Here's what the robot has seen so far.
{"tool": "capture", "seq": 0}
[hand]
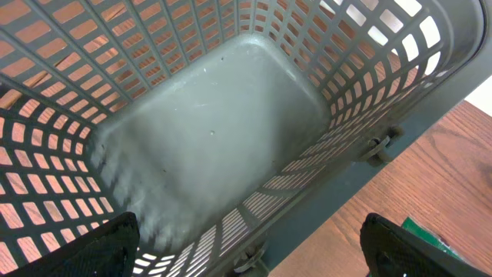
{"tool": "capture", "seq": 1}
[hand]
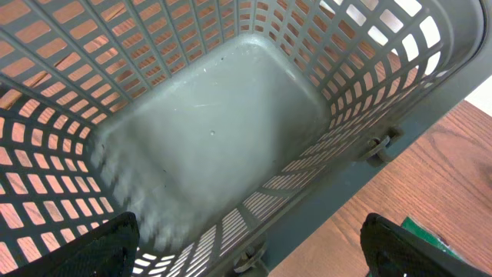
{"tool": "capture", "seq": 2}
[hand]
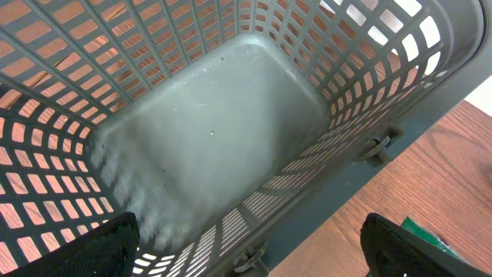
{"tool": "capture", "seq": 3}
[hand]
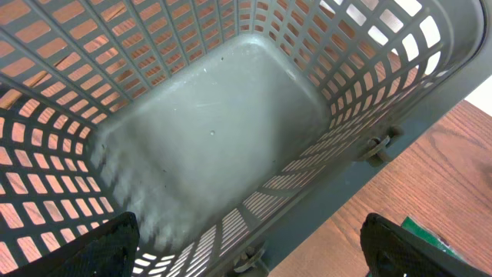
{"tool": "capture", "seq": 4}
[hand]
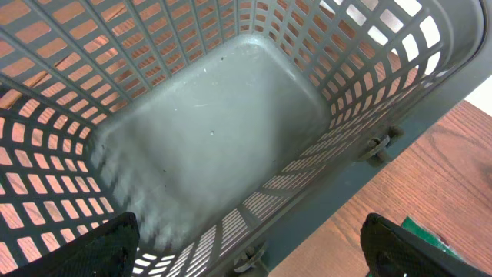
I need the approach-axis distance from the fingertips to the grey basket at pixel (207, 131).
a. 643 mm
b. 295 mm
b
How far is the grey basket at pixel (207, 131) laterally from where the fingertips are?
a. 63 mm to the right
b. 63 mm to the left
b
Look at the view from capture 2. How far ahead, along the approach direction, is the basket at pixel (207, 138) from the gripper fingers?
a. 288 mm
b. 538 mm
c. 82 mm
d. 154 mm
a
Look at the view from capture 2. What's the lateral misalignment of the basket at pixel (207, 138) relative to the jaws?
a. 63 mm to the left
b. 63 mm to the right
a
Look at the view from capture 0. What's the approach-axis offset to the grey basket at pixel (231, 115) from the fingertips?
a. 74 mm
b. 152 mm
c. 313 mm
c
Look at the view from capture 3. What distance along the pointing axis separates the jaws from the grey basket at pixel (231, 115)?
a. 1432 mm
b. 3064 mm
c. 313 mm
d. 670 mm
c
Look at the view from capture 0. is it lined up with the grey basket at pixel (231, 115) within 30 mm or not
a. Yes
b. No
b
